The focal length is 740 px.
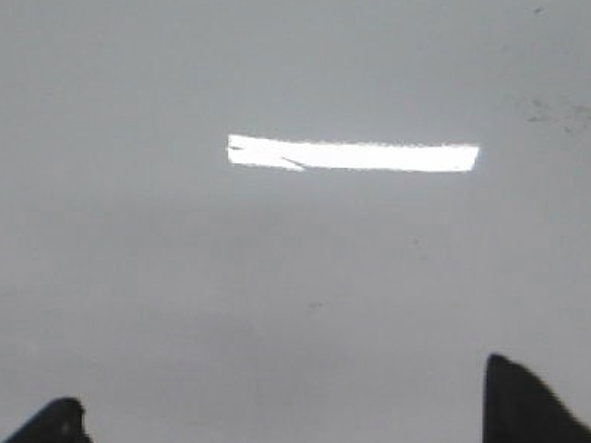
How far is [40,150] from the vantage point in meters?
0.333

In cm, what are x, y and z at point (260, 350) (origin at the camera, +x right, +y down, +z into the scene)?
(-1.6, 5.8, 33.5)

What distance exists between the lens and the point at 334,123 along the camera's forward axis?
0.332 meters

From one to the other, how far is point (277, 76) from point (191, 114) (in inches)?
1.64

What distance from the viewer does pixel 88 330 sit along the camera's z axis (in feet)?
1.101

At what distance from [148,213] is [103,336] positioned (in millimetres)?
60

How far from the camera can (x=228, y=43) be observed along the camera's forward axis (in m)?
0.331

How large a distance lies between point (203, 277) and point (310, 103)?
0.091m

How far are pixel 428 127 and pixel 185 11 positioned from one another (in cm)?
11.9

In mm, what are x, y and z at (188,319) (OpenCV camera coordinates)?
(-49, 45, 335)

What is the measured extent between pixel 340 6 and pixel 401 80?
0.042 metres

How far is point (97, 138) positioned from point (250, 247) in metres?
0.084

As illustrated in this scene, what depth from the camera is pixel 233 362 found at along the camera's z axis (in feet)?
1.100

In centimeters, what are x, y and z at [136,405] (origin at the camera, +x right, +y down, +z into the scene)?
(-7.2, 8.4, 33.6)

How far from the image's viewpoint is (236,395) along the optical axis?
0.336 metres

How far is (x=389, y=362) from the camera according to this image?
33.4cm

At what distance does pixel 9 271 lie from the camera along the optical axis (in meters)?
0.335

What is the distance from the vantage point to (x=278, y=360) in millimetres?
335
